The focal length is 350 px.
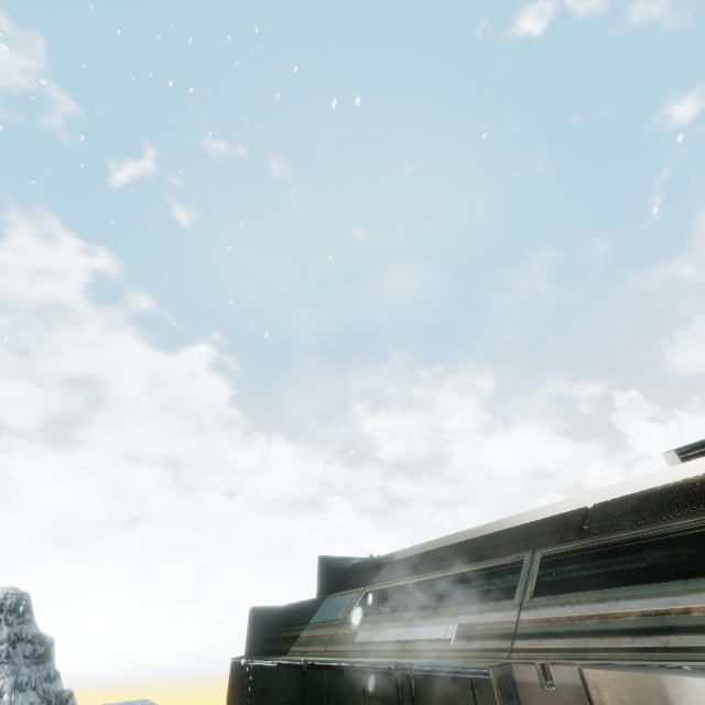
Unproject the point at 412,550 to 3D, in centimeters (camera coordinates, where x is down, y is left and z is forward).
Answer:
(468, -142, 834)

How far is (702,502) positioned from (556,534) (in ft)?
5.83

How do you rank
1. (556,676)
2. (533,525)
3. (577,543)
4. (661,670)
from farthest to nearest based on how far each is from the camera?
(533,525) → (577,543) → (556,676) → (661,670)

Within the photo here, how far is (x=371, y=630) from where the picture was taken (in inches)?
200

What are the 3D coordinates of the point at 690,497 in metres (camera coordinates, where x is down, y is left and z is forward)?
(1.70, -3.97, 4.14)

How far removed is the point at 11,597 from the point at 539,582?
46.8 feet

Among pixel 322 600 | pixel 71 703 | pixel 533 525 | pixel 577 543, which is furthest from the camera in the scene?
pixel 71 703

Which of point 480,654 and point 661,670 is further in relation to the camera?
point 480,654

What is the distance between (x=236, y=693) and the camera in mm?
6996

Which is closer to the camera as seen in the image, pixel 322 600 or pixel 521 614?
pixel 521 614

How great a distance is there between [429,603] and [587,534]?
26.5ft

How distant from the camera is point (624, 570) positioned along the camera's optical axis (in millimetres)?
6863

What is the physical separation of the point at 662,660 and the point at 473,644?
1785mm

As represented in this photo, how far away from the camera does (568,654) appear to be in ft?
9.32

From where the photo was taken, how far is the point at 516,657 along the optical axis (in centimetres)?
315

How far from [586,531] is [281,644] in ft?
19.8

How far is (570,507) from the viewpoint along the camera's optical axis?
18.8ft

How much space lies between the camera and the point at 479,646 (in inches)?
139

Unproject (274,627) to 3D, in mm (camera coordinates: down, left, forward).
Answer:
(6210, 1755, 7965)

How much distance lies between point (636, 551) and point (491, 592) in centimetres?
387

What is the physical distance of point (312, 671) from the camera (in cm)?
513

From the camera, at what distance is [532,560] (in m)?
4.03

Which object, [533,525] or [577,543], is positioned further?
[533,525]
